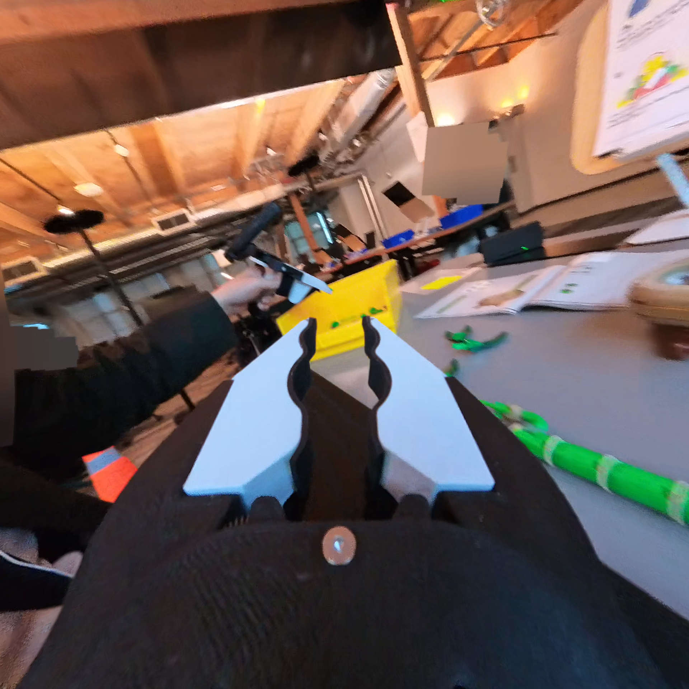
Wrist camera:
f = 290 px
The estimated distance from the bin at pixel (x=346, y=305) to the green bamboo stalk at pixel (x=604, y=473) is 66.7cm.
From the viewpoint, point (x=568, y=329) is farther than the green bamboo stalk at pixel (x=604, y=473) by approximately 16.4cm.
Straight-line distance, point (x=568, y=329) to point (x=476, y=382): 12.4cm.
Of the bin at pixel (x=346, y=305) and point (x=368, y=42), the more remote from the camera is point (x=368, y=42).
distance from point (x=368, y=42) to point (x=340, y=41) is roughly 31.1cm
Judging by eye, point (x=322, y=418) is 30.1cm from the camera.
Of point (x=340, y=41) and point (x=476, y=382), the one sitting further away is point (x=340, y=41).
Seen from the camera, point (x=17, y=161) lies at a depth of 358.5cm.
